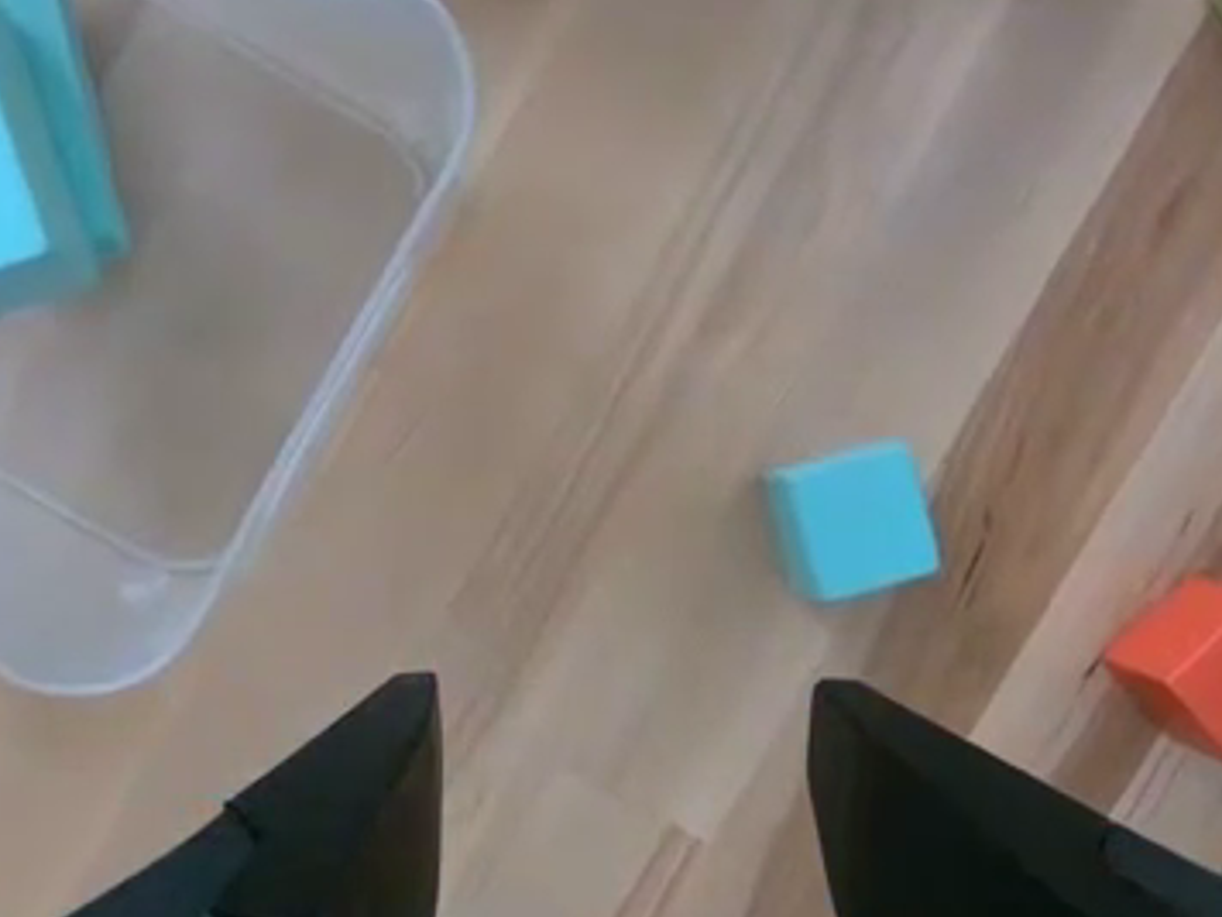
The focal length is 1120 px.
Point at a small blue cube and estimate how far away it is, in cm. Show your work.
Pixel: (856, 523)
Endpoints: (777, 542), (927, 505)
Span in pixels = sqrt((927 - 777)^2 + (542 - 505)^2) = 154 px
Actual span ≈ 3.4 cm
Depth = focal length * actual span / span in pixels = 1120 * 3.4 / 154 = 24.7 cm
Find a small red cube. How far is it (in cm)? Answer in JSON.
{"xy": [1220, 668], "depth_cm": 25.3}
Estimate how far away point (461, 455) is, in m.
0.269
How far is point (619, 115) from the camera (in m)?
0.264
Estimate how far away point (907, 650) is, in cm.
27.6
